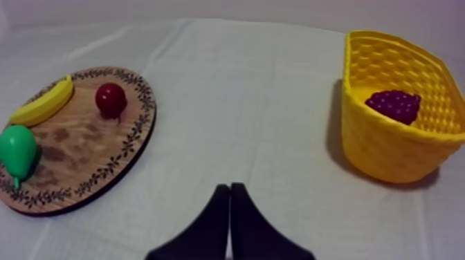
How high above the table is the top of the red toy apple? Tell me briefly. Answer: It reaches 43 millimeters.
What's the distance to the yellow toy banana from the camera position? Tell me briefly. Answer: Roughly 349 millimeters.
